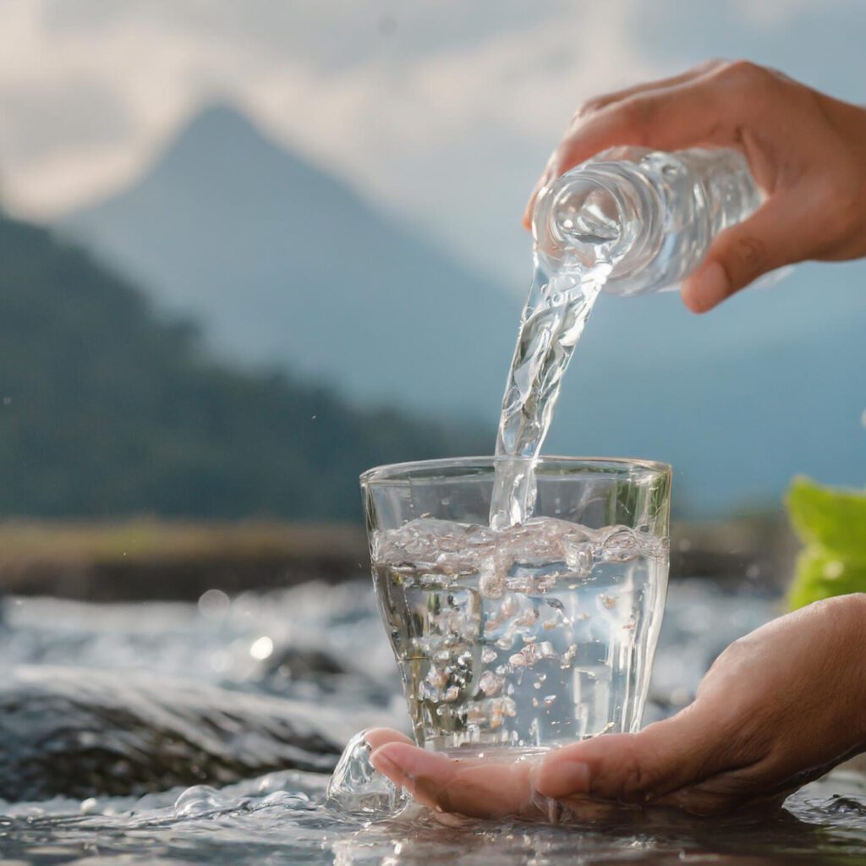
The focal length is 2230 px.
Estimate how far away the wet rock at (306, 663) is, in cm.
106.5
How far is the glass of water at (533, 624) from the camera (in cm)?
52.1
